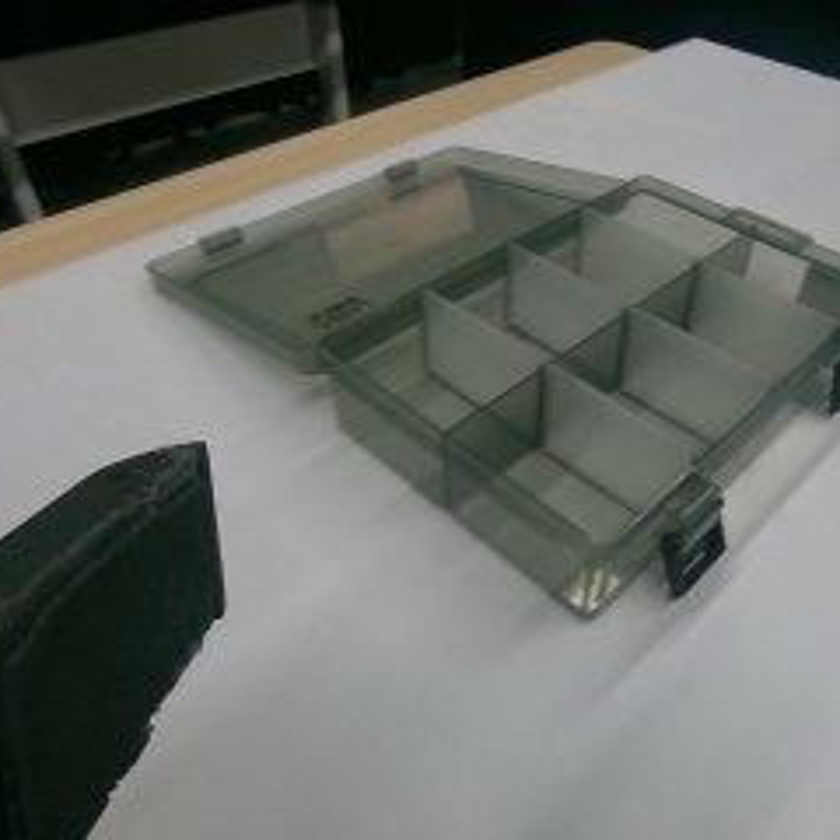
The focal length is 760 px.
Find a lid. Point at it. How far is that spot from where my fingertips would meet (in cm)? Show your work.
Where the fingertips would meet: pixel (590, 463), depth ≈ 11.2 cm
Lid: pixel (295, 271), depth ≈ 36.4 cm
Forward = object depth - fingertip depth = 36.4 - 11.2 = 25.2 cm
Right of the fingertips ≈ -11.7 cm
Down from the fingertips ≈ -7.7 cm
Total distance = √(forward² + right² + down²) = √(25.2² + (-11.7)² + (-7.7)²) = 28.8 cm
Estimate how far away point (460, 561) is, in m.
0.247
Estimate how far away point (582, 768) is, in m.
0.199
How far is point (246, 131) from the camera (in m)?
2.172
